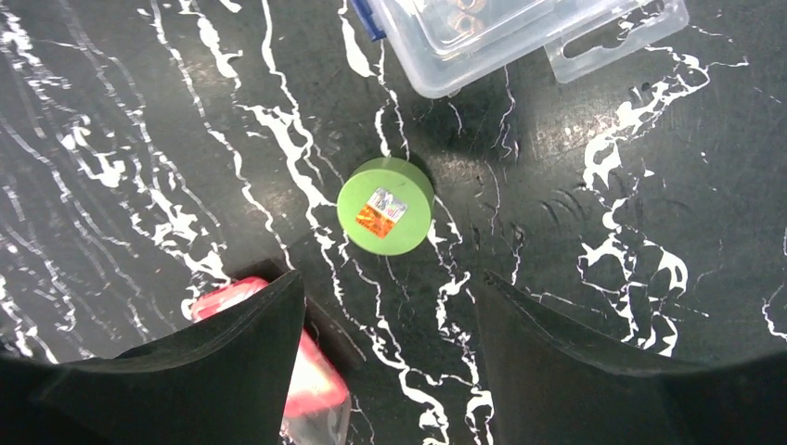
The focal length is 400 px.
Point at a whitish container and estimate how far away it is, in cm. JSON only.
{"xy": [455, 37], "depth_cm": 13.9}
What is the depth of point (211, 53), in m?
0.201
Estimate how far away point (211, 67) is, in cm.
20.5
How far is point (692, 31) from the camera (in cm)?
15.8
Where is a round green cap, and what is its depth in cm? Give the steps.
Position in the image: (386, 195)
Edge pixels: (380, 254), (389, 157)
Size in pixels = sqrt((389 - 380)**2 + (254 - 157)**2) = 97 px
Physical size ~ 5.2 cm
Depth = focal length * physical size / size in pixels = 400 * 5.2 / 97 = 21.4 cm
